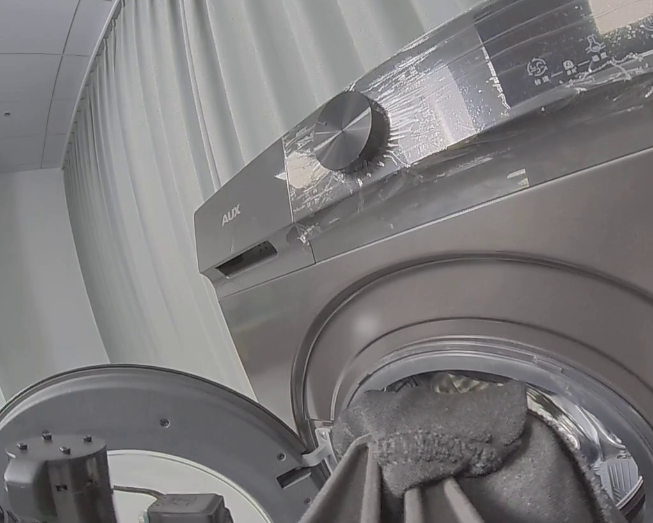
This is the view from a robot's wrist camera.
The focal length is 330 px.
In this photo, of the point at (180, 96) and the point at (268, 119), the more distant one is the point at (180, 96).
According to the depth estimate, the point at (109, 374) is 30.7 cm from the camera.
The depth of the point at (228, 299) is 42.3 cm.
